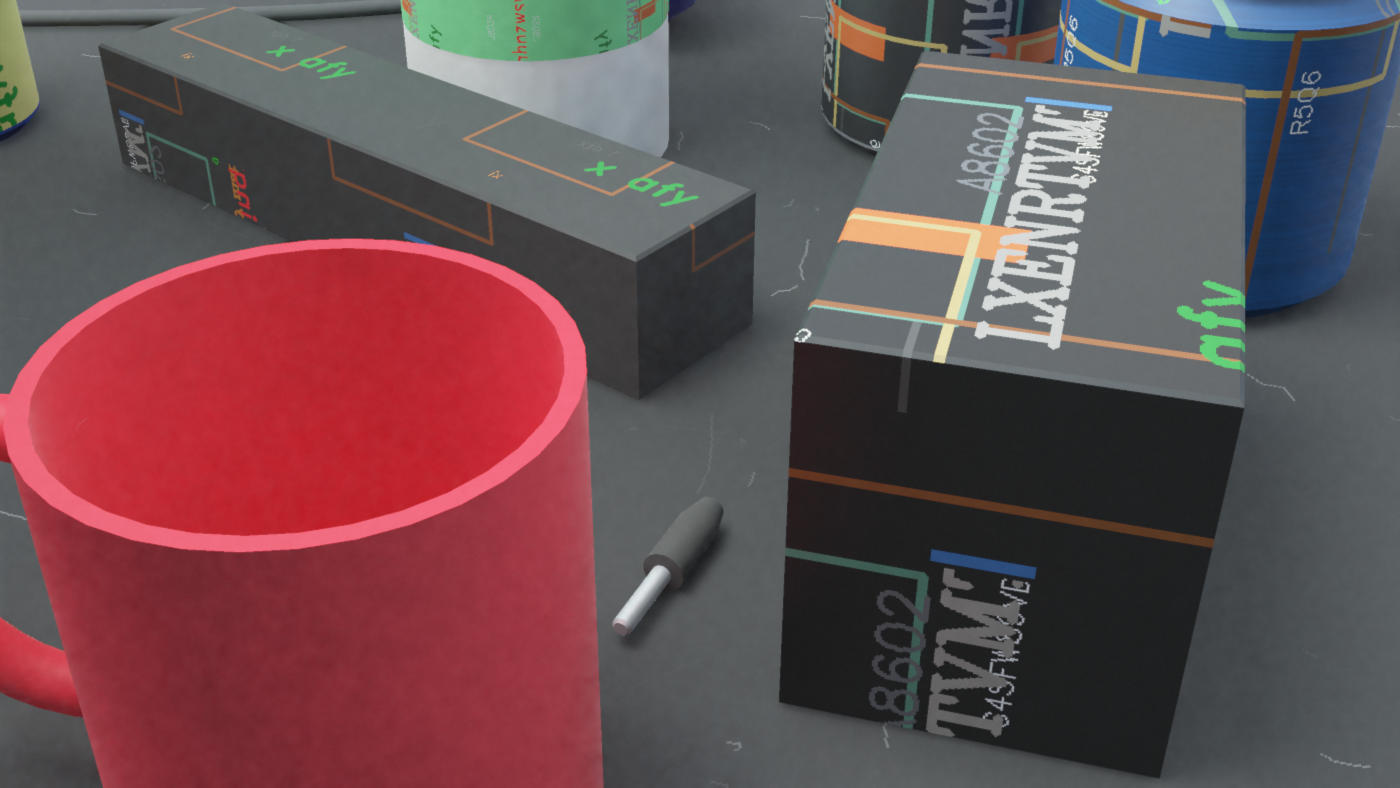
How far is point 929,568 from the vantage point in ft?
0.870

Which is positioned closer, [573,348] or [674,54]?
[573,348]

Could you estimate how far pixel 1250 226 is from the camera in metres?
0.383

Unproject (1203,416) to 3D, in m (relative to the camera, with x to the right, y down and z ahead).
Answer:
(0.073, 0.003, 0.236)

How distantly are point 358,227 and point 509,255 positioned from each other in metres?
0.055

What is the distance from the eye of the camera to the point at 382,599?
0.651 ft

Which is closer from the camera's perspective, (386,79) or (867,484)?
(867,484)

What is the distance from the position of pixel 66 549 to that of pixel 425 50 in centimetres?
27.3

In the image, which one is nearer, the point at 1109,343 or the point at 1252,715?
the point at 1109,343

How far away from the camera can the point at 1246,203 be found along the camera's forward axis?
1.245 feet

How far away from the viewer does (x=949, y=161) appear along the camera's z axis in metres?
0.300

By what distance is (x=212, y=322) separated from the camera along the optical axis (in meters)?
0.251

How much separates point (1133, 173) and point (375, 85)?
21.6 centimetres

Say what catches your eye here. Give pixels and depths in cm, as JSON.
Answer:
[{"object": "plug", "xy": [672, 559], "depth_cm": 31.2}]

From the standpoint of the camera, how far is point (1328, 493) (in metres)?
0.344

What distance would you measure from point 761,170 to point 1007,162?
17.9 cm

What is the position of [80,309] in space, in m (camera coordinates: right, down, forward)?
(-0.155, -0.021, 0.406)

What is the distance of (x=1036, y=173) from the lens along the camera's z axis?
0.296 metres
